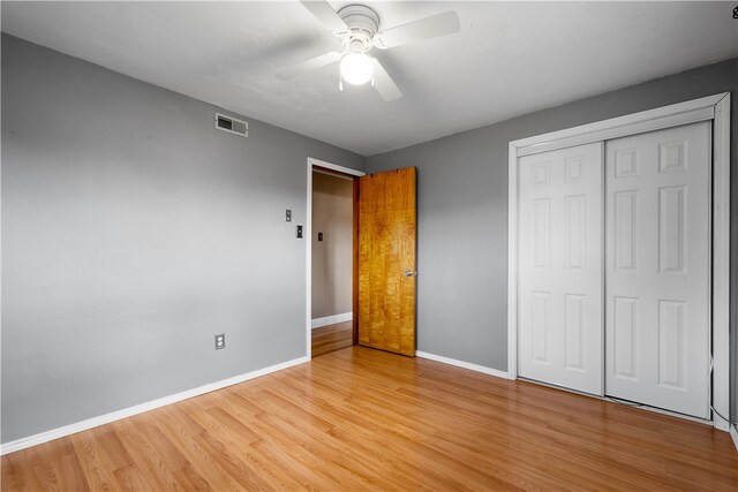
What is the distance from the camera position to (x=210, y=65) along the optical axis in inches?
91.1

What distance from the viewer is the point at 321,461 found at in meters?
1.91

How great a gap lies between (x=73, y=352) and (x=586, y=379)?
3790mm

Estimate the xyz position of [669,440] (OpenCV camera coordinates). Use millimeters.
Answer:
(1875, 1217, 2098)

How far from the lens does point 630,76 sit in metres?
2.43

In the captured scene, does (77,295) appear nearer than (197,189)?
Yes

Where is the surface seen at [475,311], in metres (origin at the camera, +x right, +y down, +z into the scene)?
(1.08, 0.66, 3.39)

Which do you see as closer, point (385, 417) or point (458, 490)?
point (458, 490)

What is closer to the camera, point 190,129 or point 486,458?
point 486,458

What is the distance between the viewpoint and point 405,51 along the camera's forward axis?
2119 mm

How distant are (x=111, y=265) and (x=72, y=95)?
1152 millimetres

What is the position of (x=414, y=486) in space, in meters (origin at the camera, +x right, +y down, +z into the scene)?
(0.23, 1.22, 1.70)

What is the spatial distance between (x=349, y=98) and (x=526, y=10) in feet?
4.62

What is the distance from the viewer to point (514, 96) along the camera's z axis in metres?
2.73

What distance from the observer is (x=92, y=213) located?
2281 mm

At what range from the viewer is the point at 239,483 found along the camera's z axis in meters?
1.73

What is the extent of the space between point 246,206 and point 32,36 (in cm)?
167

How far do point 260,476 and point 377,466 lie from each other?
0.63 metres

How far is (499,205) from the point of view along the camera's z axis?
10.6 ft

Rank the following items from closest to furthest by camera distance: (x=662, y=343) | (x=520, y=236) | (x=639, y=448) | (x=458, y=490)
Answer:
1. (x=458, y=490)
2. (x=639, y=448)
3. (x=662, y=343)
4. (x=520, y=236)

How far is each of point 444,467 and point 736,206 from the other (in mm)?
2436

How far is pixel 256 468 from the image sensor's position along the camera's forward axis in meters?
1.85

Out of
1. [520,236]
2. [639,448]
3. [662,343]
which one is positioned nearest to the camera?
[639,448]
